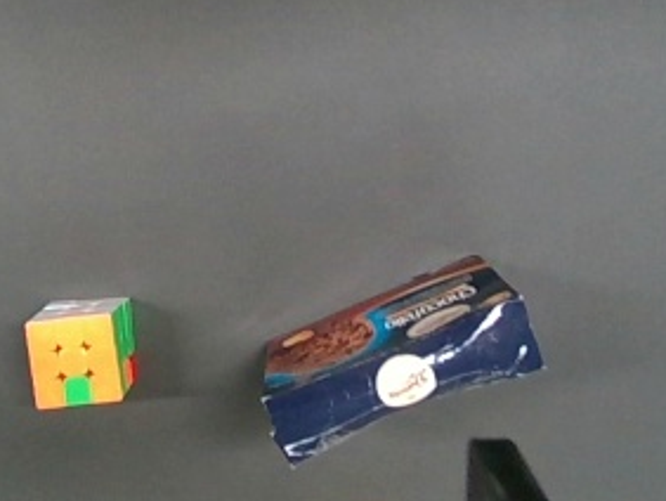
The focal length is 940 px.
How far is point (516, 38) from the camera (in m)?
0.62
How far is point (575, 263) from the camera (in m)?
0.63
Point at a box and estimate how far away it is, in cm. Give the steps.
Pixel: (442, 332)
Opposite edges: (266, 404), (524, 305)
Apparent span = sqrt((524 - 266)**2 + (404 - 305)**2) = 276 px
True span ~ 15.8 cm
Distance = focal length * true span / apparent span = 940 * 15.8 / 276 = 53.8 cm
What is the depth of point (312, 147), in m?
0.62
